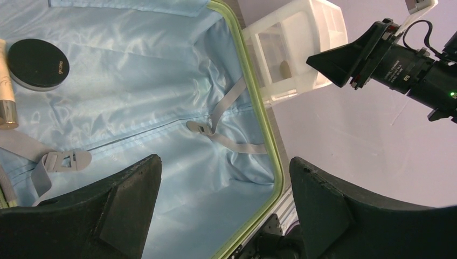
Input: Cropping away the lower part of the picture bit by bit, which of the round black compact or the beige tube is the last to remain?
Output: the round black compact
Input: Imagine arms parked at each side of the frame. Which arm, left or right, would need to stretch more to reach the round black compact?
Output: right
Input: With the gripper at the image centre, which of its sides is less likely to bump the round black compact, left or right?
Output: right
